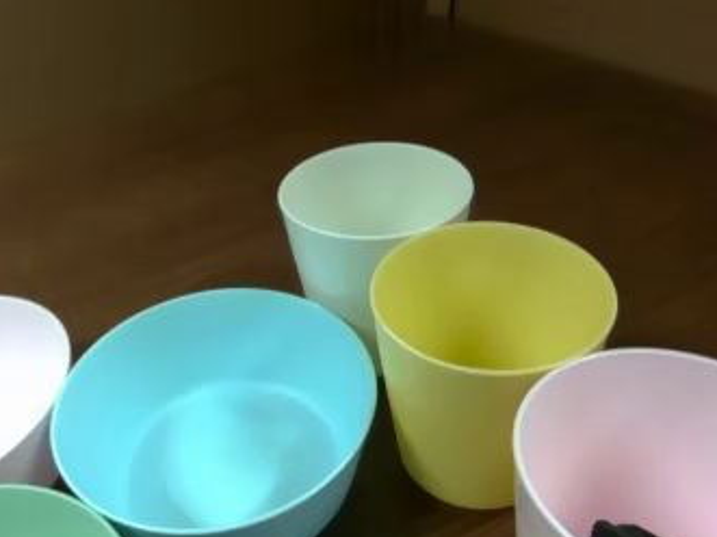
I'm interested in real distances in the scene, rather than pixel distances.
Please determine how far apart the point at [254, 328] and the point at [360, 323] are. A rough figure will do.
5 cm
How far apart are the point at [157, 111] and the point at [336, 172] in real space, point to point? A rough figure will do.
33 cm
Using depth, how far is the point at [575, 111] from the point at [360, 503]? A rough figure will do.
37 cm
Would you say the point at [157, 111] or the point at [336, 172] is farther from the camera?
The point at [157, 111]
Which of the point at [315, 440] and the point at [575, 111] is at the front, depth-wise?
The point at [315, 440]
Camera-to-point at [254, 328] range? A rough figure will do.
30 cm
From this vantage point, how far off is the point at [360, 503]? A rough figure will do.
27 cm
